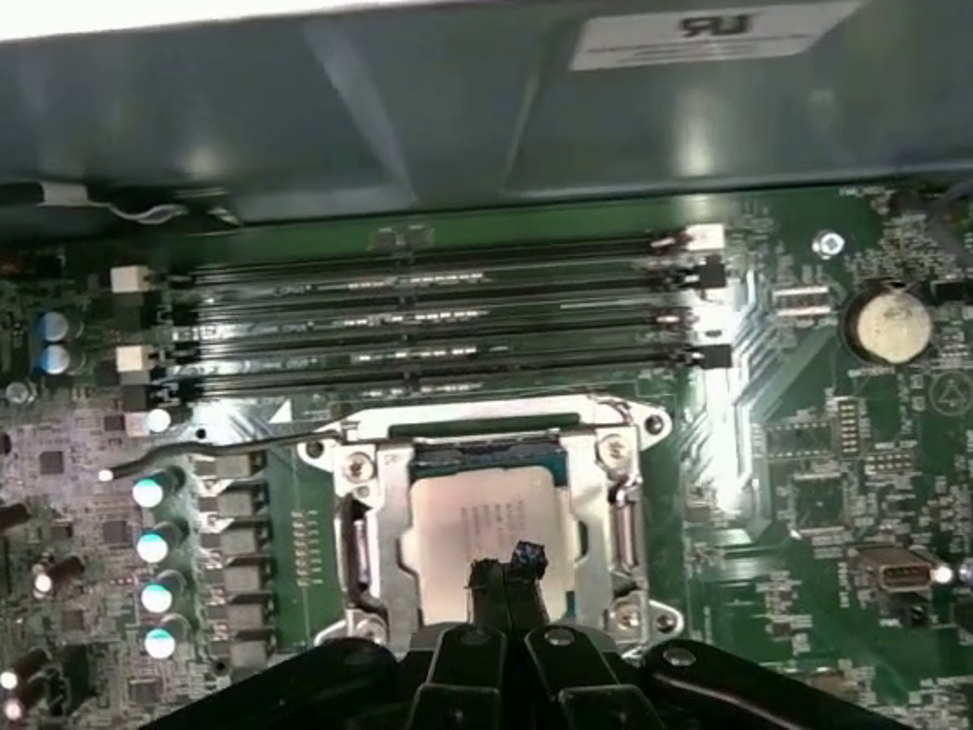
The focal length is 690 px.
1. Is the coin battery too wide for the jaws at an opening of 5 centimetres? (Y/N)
N
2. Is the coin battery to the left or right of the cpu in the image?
right
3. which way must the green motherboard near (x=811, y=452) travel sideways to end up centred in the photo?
left
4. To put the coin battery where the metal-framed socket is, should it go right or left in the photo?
left
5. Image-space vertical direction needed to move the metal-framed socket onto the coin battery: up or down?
up
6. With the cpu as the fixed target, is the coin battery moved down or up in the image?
down
